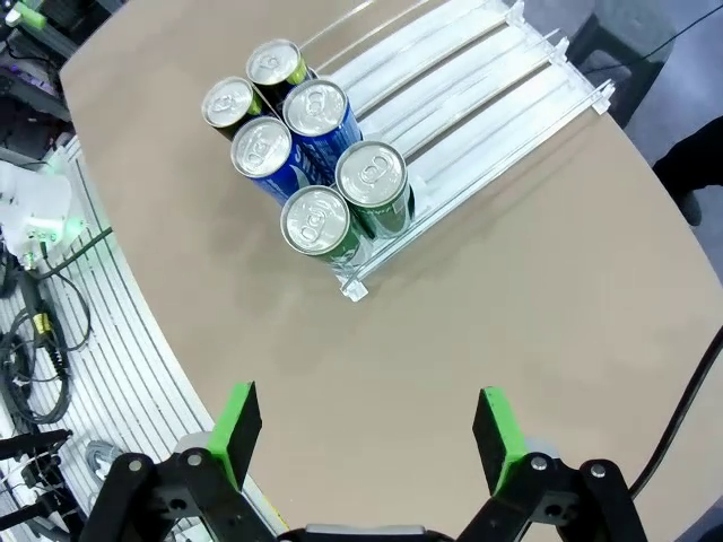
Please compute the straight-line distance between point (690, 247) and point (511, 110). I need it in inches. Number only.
10.6
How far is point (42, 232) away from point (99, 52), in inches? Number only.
14.0
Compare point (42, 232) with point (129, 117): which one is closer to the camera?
point (129, 117)
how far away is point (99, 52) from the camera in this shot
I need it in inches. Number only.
20.9
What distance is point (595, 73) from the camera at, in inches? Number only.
43.8
